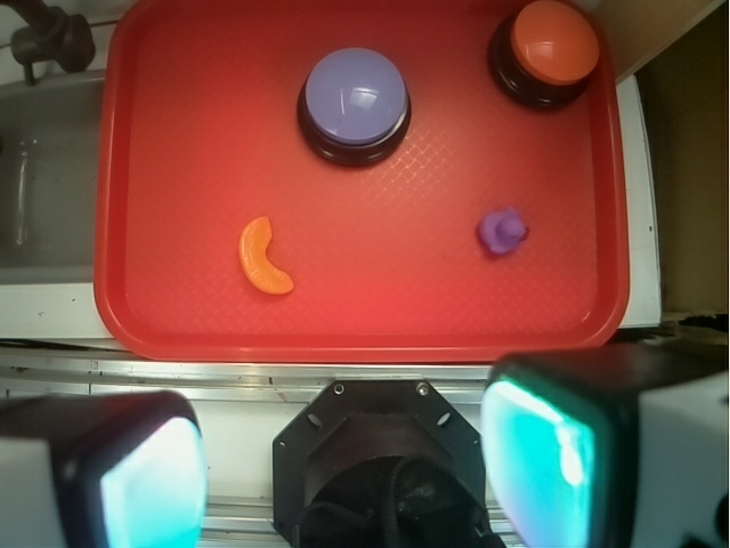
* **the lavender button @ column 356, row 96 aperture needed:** 2.9 inches
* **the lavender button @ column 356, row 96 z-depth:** 10.8 inches
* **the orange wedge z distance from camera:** 11.2 inches
